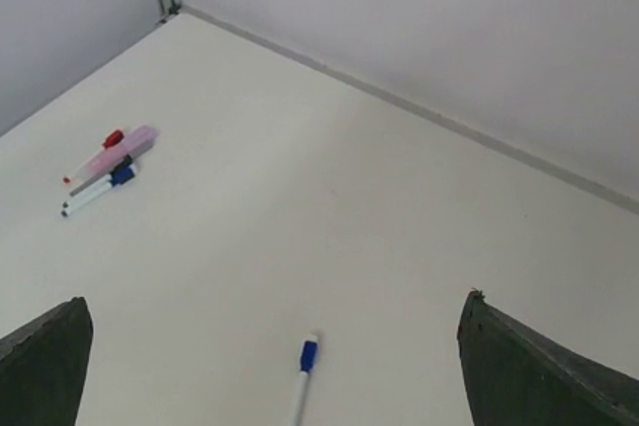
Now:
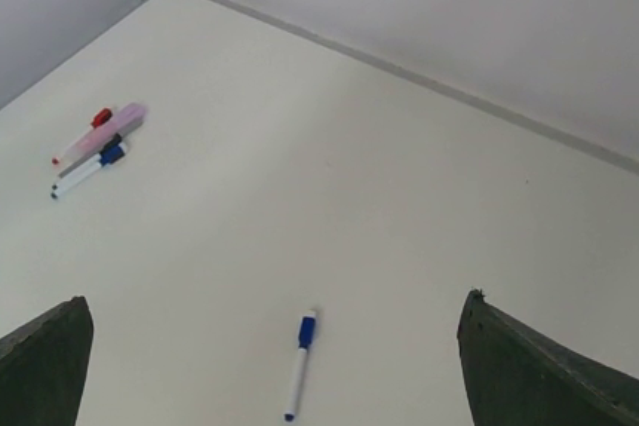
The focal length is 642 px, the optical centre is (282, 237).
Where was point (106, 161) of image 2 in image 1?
[116, 181]
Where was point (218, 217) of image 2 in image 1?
[224, 239]
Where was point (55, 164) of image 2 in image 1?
[66, 182]
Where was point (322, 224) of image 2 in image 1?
[326, 250]
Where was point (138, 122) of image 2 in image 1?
[149, 144]
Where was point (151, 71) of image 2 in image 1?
[163, 95]
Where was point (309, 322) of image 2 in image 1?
[311, 346]
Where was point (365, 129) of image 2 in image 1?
[370, 159]
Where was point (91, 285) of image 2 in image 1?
[97, 302]
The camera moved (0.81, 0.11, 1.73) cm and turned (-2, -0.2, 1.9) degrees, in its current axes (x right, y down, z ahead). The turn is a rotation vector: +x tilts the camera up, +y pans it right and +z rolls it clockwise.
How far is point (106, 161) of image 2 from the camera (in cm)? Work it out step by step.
Match in image 1: (116, 181)
Lens distortion: small
Corrected for the turn = (116, 181) rotated by (2, 0.2, -1.9) degrees = (116, 164)
Parallax in x = 116 − 106 = 10 px
Pixels from centre = 116 − 282 = -166 px
Depth = (focal length × move right − pixels from centre × move ahead) / parallax = (642 × 0.81 − (-166) × 1.73) / 10 = (520.02 − (-287.18)) / 10 = 807.2 / 10 = 80.7 cm
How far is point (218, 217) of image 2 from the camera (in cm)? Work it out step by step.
Match in image 1: (224, 239)
Lens distortion: small
Corrected for the turn = (224, 239) rotated by (2, 0.2, -1.9) degrees = (226, 218)
Parallax in x = 226 − 218 = 8 px, too small to triangulate
Depth ≈ 73.5 cm
